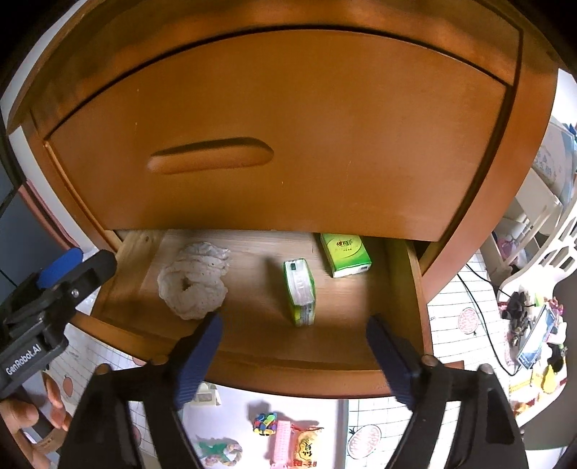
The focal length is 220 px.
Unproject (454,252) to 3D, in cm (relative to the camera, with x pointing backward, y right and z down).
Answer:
(-16.4, 14.9, -0.1)

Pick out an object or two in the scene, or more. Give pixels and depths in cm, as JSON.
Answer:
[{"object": "wooden cabinet", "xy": [325, 126], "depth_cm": 10.5}]

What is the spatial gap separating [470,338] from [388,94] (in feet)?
1.664

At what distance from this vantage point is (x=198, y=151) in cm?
12.5

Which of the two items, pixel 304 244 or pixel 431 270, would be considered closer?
pixel 431 270

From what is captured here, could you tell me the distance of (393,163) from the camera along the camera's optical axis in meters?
0.117

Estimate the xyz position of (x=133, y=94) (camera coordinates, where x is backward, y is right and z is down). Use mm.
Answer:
(-83, -98, -98)

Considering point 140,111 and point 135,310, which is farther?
point 135,310

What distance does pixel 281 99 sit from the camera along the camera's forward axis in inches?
3.71

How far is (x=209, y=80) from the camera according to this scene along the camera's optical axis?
84 millimetres

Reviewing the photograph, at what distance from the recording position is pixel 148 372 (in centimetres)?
6.2

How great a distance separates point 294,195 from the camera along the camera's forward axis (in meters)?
0.149

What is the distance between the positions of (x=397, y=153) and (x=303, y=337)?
0.191 m

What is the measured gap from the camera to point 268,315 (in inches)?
9.43

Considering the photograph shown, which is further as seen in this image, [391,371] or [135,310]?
[135,310]

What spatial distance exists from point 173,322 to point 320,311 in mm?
175

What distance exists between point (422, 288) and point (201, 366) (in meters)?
0.190

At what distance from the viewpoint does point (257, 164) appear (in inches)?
5.15
